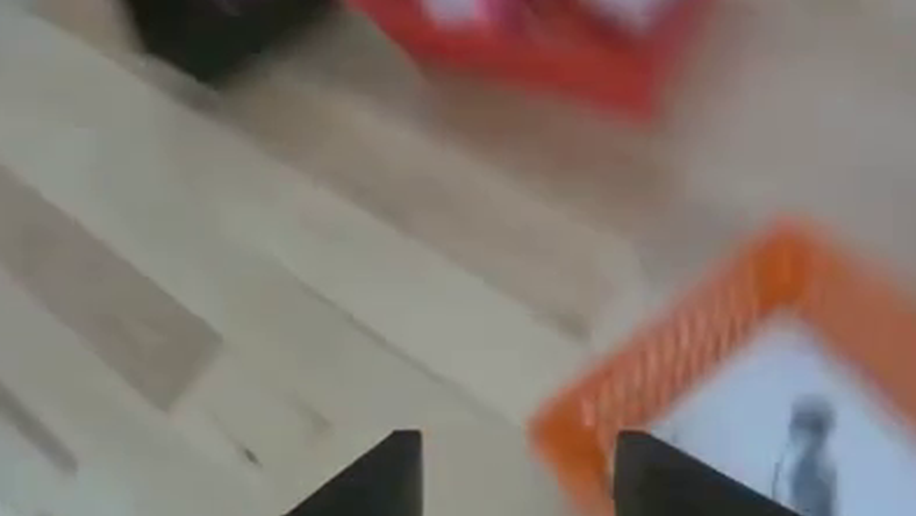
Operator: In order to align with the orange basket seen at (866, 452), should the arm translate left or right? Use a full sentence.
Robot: To bring the tool in line with the orange basket seen at (866, 452), nudge it right.
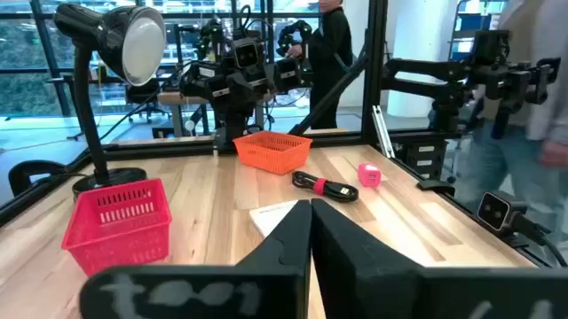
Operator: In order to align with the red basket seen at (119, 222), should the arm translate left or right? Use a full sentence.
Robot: To bring the tool in line with the red basket seen at (119, 222), nudge it left.
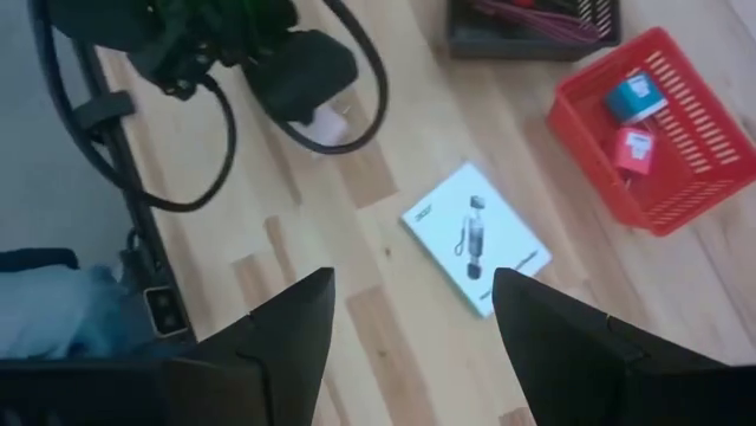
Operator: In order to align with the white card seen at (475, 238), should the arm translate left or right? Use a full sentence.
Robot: To bring the tool in line with the white card seen at (475, 238), nudge it right.
